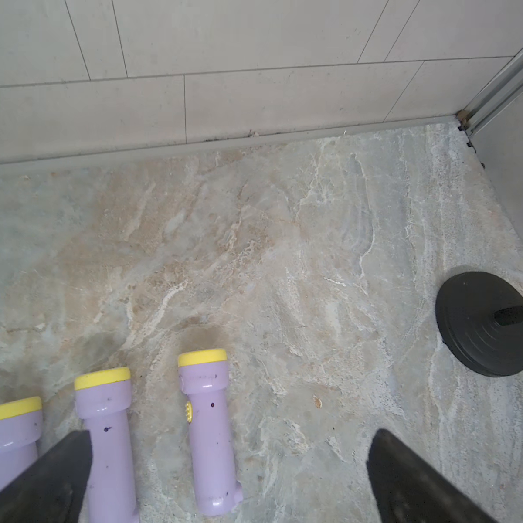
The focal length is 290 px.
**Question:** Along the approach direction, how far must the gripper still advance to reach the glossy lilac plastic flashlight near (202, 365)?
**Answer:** In the gripper's forward direction, the gap from the tips to the glossy lilac plastic flashlight near (202, 365) measures 13.0 cm.

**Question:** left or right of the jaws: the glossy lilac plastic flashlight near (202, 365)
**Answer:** The lateral correction needed for the glossy lilac plastic flashlight near (202, 365) is to the left.

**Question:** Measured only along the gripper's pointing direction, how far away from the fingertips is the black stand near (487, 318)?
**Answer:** In the gripper's forward direction, the gap from the tips to the black stand near (487, 318) measures 21.0 cm.

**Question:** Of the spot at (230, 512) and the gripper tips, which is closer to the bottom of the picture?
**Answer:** The spot at (230, 512) is closer to the bottom edge than the gripper tips.

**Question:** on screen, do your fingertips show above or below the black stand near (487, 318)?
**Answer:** In the photo, the fingertips are below the black stand near (487, 318).

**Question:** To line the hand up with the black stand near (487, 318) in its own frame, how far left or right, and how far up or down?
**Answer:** The alignment correction needed for the black stand near (487, 318) in the gripper's own frame is 29.1 cm right and 10.2 cm down.

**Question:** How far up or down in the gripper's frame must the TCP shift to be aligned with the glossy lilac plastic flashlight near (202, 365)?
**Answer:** The up/down offset of the glossy lilac plastic flashlight near (202, 365) from the tool axis, in the end effector's frame, is 9.2 cm down.

